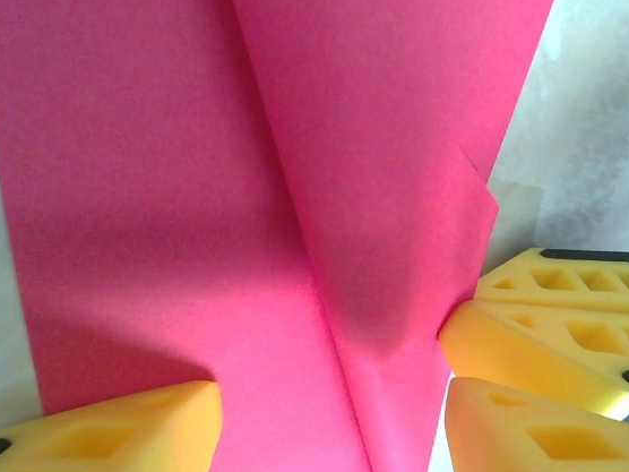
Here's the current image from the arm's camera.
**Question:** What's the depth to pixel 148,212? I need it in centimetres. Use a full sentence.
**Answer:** In camera coordinates, pixel 148,212 has a depth of 6.8 centimetres.

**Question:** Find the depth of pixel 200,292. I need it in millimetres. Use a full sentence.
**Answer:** Seen from the camera, pixel 200,292 lies at a depth of 80 millimetres.

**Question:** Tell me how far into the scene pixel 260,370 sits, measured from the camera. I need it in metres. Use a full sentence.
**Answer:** Pixel 260,370 is at a depth of 0.096 metres.

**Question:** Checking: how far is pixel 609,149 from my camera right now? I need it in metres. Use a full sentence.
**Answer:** The camera sees pixel 609,149 at a depth of 0.144 metres.

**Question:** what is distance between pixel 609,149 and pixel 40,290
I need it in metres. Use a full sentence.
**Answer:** The Euclidean distance from pixel 609,149 to pixel 40,290 measures 0.163 metres.

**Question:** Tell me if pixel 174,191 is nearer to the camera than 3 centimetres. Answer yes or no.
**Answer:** no

